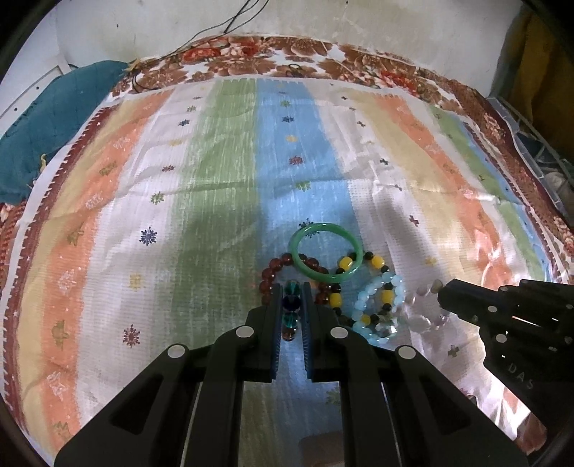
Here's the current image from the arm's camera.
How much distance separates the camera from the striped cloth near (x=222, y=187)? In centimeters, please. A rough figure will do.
26

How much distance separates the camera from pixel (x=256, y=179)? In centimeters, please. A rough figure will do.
27

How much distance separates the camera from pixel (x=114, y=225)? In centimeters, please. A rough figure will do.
21

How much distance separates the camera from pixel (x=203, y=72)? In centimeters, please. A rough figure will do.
47

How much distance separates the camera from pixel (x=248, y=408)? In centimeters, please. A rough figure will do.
14

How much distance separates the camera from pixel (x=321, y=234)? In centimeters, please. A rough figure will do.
24

